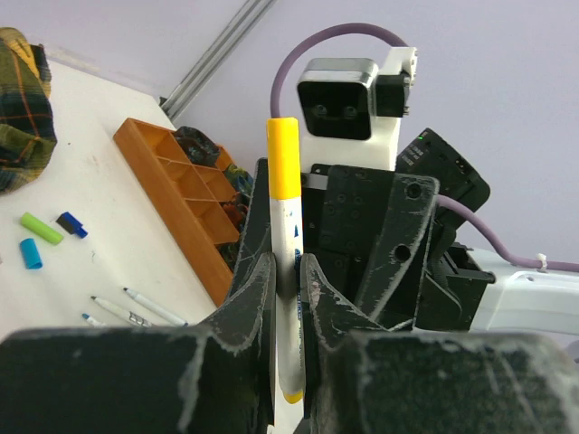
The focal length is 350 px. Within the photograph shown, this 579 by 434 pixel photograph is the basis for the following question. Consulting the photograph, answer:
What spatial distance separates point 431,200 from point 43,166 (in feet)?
1.365

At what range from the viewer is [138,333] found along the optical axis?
0.035 m

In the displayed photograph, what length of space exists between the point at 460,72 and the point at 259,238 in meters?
0.618

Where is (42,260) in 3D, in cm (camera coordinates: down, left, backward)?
(4.5, 25.1, -34.8)

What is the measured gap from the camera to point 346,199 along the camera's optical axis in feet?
0.652

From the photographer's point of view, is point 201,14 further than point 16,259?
Yes

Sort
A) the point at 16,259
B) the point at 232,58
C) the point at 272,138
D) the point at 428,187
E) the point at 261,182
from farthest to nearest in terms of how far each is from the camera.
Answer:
the point at 232,58 → the point at 16,259 → the point at 261,182 → the point at 428,187 → the point at 272,138

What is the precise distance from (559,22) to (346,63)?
2.010 feet

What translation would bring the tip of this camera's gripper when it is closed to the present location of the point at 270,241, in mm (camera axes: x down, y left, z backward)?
(-6, 11, -36)

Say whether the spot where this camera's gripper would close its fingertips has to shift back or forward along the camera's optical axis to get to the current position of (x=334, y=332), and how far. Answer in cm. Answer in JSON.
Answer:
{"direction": "back", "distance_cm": 7.6}

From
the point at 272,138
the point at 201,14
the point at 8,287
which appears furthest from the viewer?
the point at 201,14

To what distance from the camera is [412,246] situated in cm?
16.6

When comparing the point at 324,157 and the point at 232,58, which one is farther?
the point at 232,58

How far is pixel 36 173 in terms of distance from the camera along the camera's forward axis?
1.283ft

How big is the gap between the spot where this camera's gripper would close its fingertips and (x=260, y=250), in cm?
3.8

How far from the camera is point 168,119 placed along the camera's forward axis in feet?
2.595

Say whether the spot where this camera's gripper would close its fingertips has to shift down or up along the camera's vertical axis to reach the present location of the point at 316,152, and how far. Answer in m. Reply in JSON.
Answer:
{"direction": "up", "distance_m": 0.059}

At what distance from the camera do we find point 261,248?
184 mm

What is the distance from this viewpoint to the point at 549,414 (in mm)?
30

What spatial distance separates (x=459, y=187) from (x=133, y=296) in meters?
0.353

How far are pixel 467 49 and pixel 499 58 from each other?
57 millimetres

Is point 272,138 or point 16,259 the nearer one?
point 272,138

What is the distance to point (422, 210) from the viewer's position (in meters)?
0.171

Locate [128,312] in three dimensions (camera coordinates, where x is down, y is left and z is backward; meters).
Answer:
(0.102, 0.178, -0.373)

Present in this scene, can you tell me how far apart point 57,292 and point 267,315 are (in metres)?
0.339

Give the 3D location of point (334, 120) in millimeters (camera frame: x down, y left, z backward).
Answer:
(-55, -23, -203)

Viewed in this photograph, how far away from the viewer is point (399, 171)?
0.260 m
